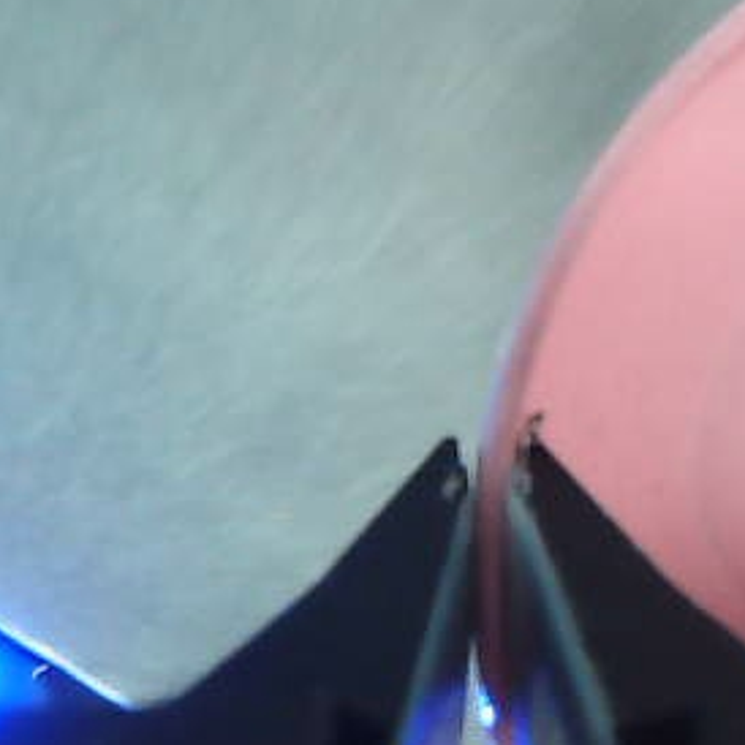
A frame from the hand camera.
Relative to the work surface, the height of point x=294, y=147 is 0 centimeters.
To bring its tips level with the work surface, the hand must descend 17 centimeters.
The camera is 30 centimeters above the work surface.
